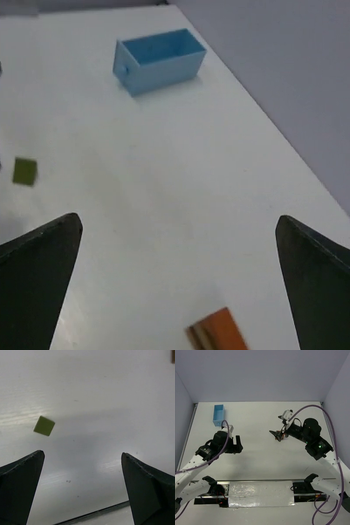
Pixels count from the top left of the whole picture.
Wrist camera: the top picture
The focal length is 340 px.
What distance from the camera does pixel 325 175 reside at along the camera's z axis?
66.7cm

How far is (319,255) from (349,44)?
1.840 feet

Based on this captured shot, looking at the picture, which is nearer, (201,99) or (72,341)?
(72,341)

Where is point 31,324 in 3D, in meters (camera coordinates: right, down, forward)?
(-0.045, 0.047, 0.108)

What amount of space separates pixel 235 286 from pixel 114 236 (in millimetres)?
189

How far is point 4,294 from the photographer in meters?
0.092

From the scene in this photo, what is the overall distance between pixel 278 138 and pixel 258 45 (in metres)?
0.201

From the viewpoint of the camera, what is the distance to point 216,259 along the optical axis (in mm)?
511

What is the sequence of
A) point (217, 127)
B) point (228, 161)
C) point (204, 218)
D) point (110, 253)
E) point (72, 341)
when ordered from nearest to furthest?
point (72, 341)
point (110, 253)
point (204, 218)
point (228, 161)
point (217, 127)

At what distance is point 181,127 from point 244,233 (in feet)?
0.744

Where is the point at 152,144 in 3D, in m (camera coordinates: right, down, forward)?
(-0.039, -0.053, 0.602)

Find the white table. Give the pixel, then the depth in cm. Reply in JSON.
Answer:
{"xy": [165, 190], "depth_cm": 55.6}

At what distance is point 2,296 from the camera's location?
0.300 feet

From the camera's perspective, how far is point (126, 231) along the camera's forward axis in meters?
0.503

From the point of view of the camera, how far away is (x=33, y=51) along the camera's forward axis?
65.5 cm

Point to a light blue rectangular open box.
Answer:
(159, 59)

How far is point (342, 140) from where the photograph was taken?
0.613 m

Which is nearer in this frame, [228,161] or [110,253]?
[110,253]

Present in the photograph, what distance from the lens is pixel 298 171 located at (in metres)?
0.653
